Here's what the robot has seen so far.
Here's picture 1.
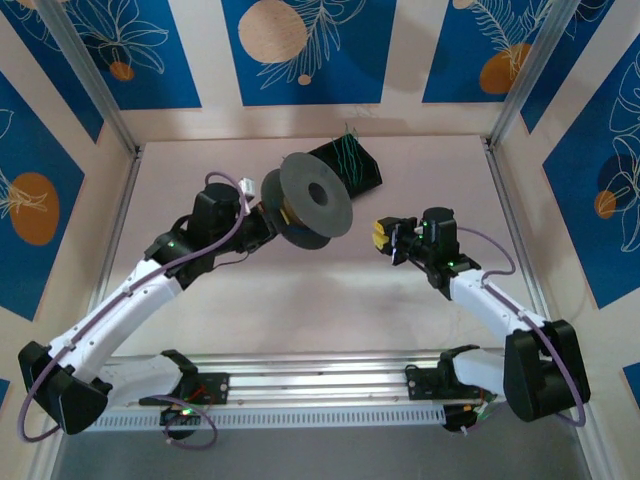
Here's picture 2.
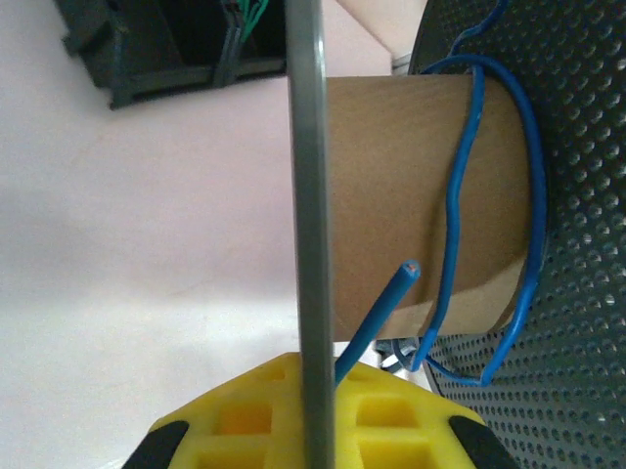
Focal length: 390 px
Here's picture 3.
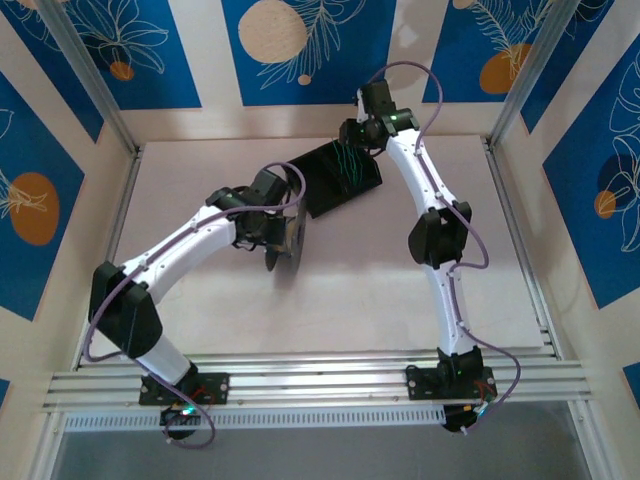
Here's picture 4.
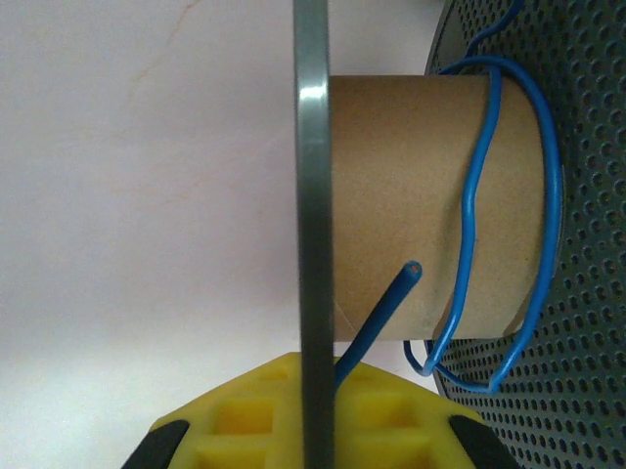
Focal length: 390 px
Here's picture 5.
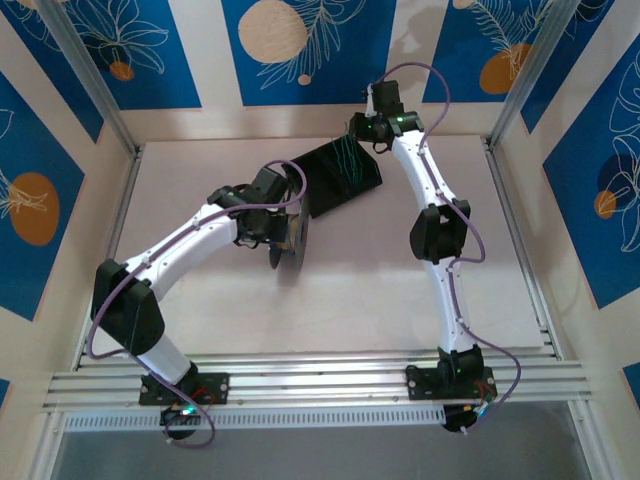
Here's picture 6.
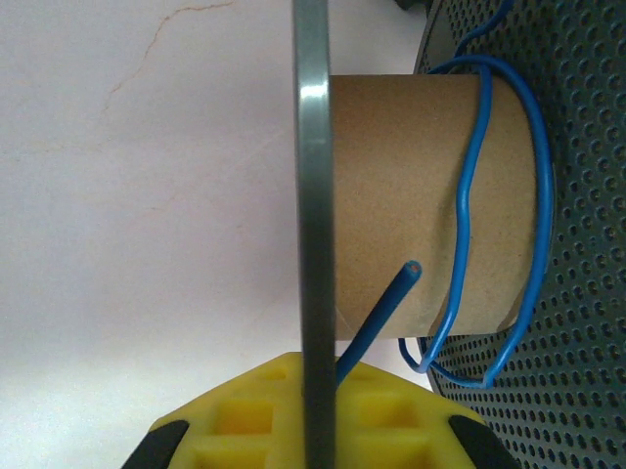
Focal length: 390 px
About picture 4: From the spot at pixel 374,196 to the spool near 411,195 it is 11 mm.
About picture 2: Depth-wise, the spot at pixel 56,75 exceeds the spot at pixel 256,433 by 227 mm.
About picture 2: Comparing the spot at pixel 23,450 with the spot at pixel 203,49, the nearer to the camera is the spot at pixel 23,450.
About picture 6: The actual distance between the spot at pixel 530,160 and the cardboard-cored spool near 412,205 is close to 35 mm.
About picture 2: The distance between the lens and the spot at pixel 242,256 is 426 mm.
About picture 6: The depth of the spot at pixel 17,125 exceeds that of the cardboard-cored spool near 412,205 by 112 mm.
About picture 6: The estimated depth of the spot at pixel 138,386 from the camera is 235 mm.
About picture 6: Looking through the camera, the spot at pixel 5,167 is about 222 mm away.
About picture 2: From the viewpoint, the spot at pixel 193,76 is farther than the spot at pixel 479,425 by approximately 291 mm.
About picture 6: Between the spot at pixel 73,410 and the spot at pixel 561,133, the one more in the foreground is the spot at pixel 561,133.
